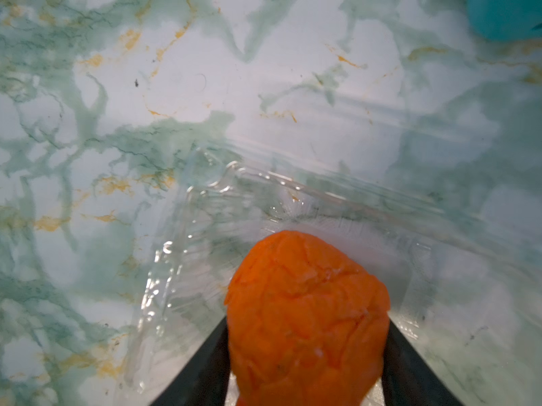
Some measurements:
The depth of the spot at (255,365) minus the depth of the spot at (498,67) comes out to -2.6 cm.
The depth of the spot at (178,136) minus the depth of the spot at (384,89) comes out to 4.2 cm.
